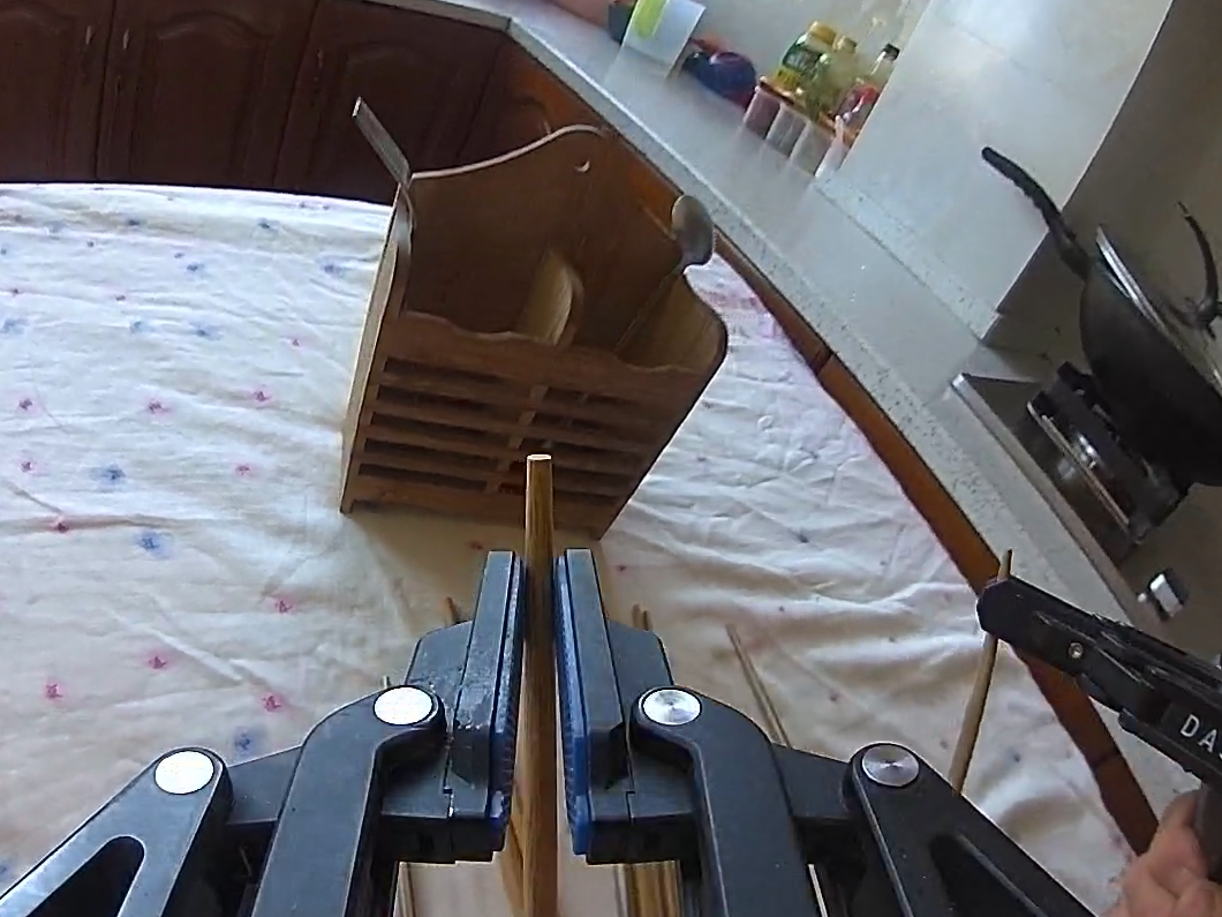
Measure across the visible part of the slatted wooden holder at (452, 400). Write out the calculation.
Physical span ≈ 17.9 cm
Edge pixels: (523, 512), (561, 133)
Span in pixels = √((561 − 523)² + (512 − 133)²) = 381 px
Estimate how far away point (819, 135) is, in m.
1.027
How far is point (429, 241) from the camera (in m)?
0.300
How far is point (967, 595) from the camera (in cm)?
45.1
